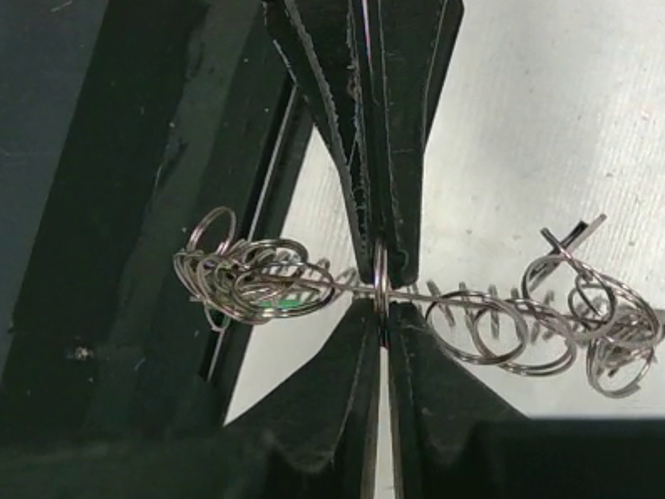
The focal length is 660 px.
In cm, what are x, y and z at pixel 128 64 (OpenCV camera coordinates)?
(-13.0, -11.9, 43.3)

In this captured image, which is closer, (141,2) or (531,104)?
(531,104)

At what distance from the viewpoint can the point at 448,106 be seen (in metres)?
0.378

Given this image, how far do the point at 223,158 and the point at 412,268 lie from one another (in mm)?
295

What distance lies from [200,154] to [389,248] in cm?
30.3

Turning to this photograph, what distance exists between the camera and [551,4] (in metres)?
0.365

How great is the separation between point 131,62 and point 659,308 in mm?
352

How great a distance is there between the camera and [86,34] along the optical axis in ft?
1.451

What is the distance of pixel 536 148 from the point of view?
363 millimetres

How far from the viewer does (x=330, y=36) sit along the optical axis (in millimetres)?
117

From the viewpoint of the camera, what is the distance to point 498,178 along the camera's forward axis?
36.8 centimetres

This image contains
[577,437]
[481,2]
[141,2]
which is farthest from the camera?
[141,2]

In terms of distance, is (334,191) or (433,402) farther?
(334,191)

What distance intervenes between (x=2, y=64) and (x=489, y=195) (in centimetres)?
33.5

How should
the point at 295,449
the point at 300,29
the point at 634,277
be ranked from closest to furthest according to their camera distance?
the point at 295,449, the point at 300,29, the point at 634,277

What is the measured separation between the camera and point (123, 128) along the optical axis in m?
0.431

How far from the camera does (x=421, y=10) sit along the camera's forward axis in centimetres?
11.4

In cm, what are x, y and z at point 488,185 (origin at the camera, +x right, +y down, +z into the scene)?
(8.9, -3.7, 36.9)

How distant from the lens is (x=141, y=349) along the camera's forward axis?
419mm

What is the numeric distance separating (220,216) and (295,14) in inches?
12.01

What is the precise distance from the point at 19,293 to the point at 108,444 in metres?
0.450

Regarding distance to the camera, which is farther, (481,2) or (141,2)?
(141,2)

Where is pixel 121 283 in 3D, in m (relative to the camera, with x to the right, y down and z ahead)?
(-0.130, 0.021, 0.425)
